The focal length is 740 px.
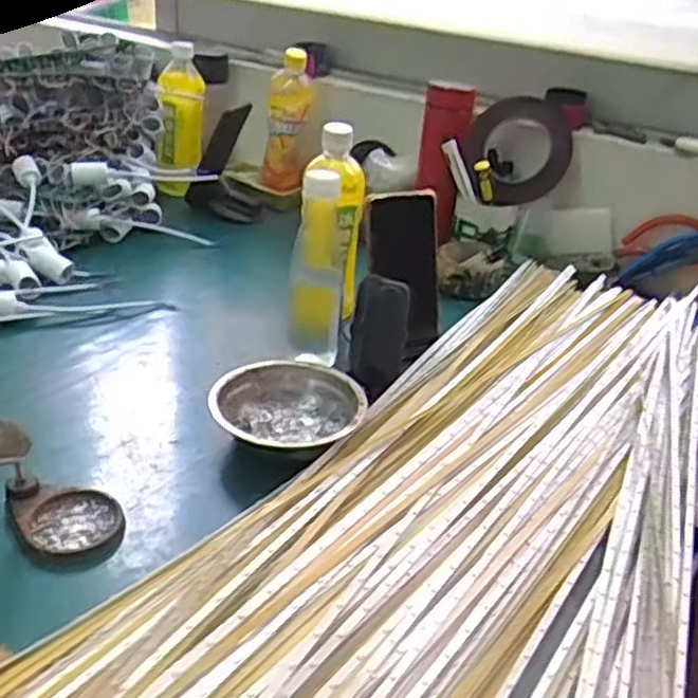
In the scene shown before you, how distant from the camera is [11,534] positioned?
50.8 centimetres

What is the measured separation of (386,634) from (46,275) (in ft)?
1.89

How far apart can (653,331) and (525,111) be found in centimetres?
31.1

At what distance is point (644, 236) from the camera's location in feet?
2.63

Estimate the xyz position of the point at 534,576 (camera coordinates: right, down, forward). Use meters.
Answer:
(0.125, 0.154, 0.502)

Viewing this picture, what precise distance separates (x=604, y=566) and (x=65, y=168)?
0.78m

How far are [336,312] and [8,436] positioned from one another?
0.30 metres

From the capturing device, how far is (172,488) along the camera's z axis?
0.56m

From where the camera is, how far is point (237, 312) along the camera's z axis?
1.13m

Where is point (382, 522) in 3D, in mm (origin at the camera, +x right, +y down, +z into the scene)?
(23, 119, 508)

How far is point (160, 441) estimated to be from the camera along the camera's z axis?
610mm

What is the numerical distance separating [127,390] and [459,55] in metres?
0.62

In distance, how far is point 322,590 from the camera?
1.487 ft

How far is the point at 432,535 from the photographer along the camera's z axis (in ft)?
1.65

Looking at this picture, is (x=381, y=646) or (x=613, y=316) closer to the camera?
(x=381, y=646)

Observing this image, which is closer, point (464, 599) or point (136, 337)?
point (464, 599)

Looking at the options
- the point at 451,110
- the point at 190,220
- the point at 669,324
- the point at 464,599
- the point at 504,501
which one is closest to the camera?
the point at 464,599

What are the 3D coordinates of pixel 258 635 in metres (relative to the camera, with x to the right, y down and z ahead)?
(-0.051, 0.160, 0.418)

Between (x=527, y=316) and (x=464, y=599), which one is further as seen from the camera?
(x=527, y=316)

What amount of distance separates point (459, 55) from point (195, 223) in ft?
1.42

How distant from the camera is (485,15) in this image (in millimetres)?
1190

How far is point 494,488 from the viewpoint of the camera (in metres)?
0.56

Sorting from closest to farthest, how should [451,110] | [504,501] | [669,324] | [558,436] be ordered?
[504,501]
[558,436]
[669,324]
[451,110]
